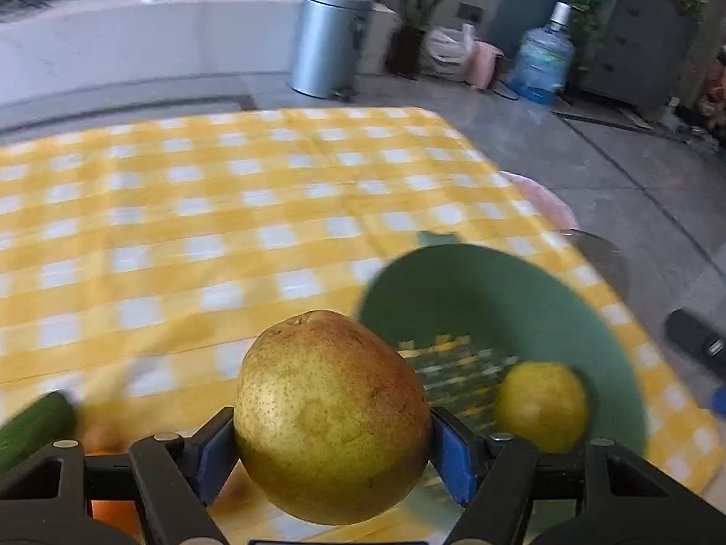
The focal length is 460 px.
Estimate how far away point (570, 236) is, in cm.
75.6
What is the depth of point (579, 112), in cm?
226.3
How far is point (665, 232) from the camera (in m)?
1.537
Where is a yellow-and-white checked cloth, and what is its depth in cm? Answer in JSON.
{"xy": [118, 266], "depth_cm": 33.7}
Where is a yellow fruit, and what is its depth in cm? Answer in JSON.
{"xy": [330, 413], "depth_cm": 10.9}
